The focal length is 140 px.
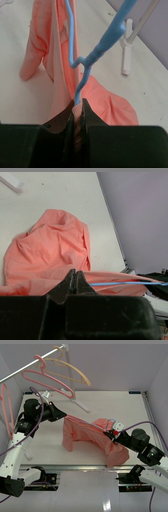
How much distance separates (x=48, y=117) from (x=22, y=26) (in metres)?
0.377

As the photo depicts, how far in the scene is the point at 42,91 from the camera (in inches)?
16.98

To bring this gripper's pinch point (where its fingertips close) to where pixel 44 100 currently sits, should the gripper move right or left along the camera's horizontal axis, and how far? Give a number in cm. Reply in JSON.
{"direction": "left", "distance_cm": 11.6}

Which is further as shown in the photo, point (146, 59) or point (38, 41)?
point (146, 59)

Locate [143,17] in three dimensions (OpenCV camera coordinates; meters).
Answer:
(0.224, -0.255, 0.517)

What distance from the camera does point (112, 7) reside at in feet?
2.587

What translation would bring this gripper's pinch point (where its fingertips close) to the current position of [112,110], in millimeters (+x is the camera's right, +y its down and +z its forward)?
(98, 69, 297)

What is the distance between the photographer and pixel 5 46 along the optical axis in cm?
47.4

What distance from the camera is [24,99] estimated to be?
1.328 feet

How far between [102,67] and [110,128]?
1.715 feet

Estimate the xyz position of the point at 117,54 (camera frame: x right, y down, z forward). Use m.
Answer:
(0.150, -0.132, 0.607)

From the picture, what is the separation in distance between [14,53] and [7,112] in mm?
209

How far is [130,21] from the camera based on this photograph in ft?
2.347

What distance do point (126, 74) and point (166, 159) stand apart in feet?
1.826

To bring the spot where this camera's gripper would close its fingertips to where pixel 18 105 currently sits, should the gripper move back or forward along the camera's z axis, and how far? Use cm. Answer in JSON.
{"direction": "forward", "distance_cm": 24.1}

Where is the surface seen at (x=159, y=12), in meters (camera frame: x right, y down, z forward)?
(0.334, -0.314, 0.598)

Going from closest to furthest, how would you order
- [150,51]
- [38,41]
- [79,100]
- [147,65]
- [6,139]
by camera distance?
[6,139] < [79,100] < [38,41] < [147,65] < [150,51]

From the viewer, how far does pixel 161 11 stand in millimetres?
590

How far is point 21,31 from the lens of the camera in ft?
1.717

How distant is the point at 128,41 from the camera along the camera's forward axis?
0.614 m

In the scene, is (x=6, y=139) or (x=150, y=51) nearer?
(x=6, y=139)

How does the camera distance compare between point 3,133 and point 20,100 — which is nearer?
point 3,133

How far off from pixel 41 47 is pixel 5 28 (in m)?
0.290

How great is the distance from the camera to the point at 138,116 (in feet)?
1.582

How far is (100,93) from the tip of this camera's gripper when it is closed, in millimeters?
325

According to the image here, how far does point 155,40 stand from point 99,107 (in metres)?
0.468

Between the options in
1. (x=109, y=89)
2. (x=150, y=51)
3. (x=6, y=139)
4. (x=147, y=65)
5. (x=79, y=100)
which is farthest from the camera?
(x=150, y=51)
